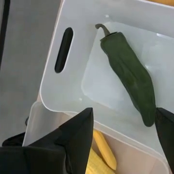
[INFO] distance from the spot at pixel column 3, row 116 to the dark green pepper located at column 130, row 79: 70.9 inches
[INFO] straight-line distance the spot at pixel column 111, row 53 to the spot at pixel column 85, row 61: 2.2 inches
[INFO] more distant of the spot at pixel column 31, row 81 / the dark green pepper located at column 130, row 79: the spot at pixel column 31, row 81
[INFO] front-most of the spot at pixel column 11, row 64, the spot at pixel column 43, row 147: the spot at pixel column 43, row 147
[INFO] the spot at pixel column 85, row 61 camera range: 9.5 inches
[INFO] the spot at pixel column 3, row 116 depth: 67.8 inches
